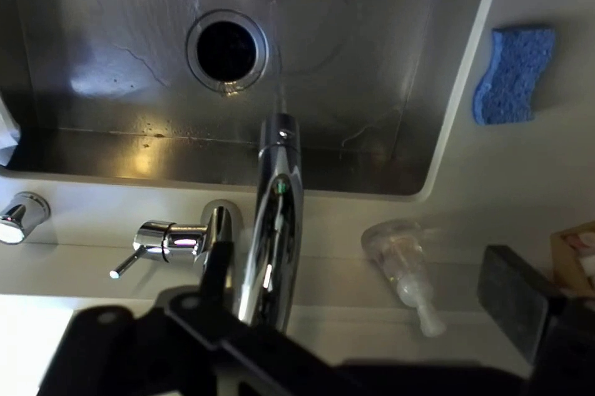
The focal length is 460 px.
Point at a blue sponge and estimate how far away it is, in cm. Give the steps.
Location: (515, 77)
Endpoints: (487, 66), (538, 81)
Apparent size = √((538 − 487)² + (81 − 66)²) = 53 px
Real size ≈ 6.3 cm
Distance from the camera = focal length × real size / apparent size = 460 × 6.3 / 53 = 54.7 cm
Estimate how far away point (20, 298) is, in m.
0.542
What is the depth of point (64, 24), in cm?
63.9
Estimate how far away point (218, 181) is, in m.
0.636
